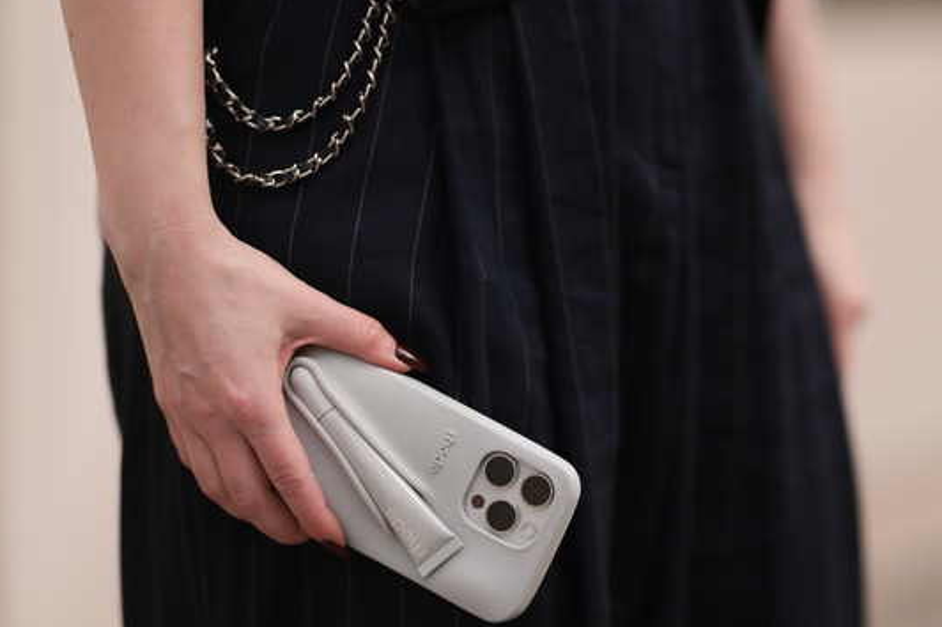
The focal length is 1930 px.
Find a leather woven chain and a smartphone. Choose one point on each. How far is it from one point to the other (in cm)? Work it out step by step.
Leather woven chain: at (285, 123), depth ≈ 89.7 cm
Smartphone: at (429, 482), depth ≈ 88.7 cm
Difference in the image plane ≈ 18.0 cm
Depth difference = 89.7 − 88.7 = 1.0 cm
Straight-line distance = √(difference in the image plane² + depth difference²) = √(18.0² + 1.0²) = 18.0 cm
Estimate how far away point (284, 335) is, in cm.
86.5
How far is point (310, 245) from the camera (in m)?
0.892
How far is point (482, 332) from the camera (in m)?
0.901
